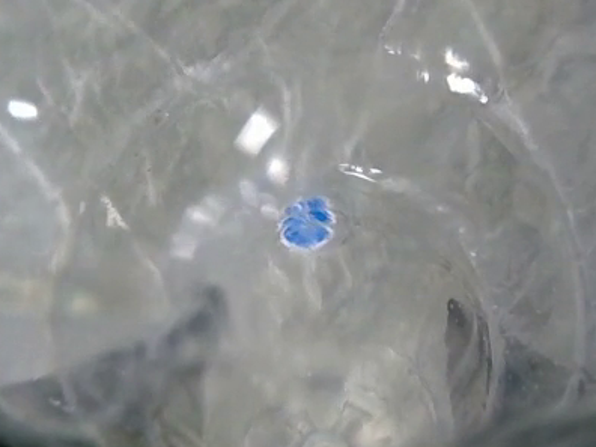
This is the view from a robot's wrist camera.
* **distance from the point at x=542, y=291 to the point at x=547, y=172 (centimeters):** 4.9
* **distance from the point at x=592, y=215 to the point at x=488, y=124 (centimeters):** 5.9
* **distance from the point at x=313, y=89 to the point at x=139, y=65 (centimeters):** 11.6
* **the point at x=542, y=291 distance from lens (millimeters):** 223
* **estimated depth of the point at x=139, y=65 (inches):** 13.7
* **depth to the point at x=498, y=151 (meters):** 0.245
